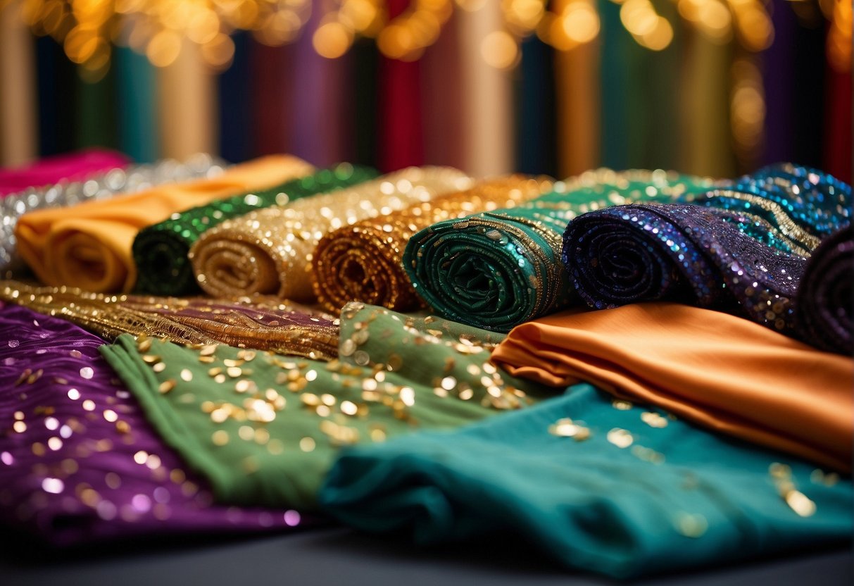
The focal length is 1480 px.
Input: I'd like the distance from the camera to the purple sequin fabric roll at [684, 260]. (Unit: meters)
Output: Roughly 1.091 meters.
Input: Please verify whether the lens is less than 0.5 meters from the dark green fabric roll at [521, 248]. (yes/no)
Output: No.
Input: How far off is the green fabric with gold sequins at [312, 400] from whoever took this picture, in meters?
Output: Roughly 1.044 meters.
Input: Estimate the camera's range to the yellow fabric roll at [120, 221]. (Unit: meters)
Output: Roughly 1.461 meters.
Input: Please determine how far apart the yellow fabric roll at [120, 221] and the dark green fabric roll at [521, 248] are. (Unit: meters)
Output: Roughly 0.489 meters.
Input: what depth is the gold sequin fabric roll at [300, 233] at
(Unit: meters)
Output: Roughly 1.340 meters.
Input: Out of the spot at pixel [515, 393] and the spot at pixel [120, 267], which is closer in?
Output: The spot at pixel [515, 393].
